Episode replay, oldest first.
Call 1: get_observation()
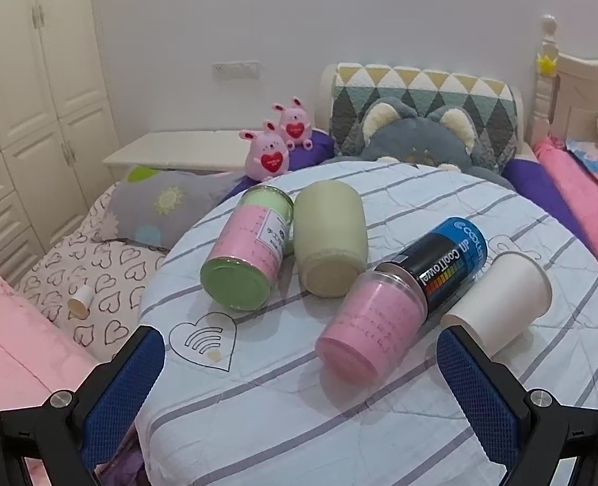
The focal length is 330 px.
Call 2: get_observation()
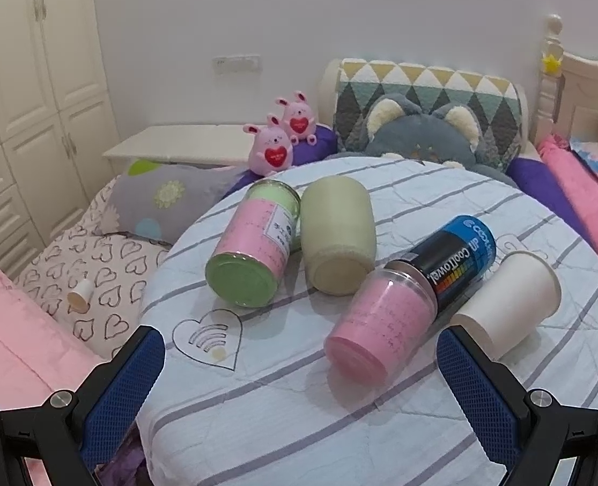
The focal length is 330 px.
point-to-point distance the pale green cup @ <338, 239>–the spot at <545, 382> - 23cm
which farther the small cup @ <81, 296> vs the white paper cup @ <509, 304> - the small cup
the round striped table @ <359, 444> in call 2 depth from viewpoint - 19cm
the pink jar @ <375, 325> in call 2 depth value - 21cm
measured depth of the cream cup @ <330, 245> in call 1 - 29cm
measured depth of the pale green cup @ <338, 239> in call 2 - 29cm
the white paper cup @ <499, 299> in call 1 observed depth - 22cm
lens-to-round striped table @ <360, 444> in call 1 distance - 20cm
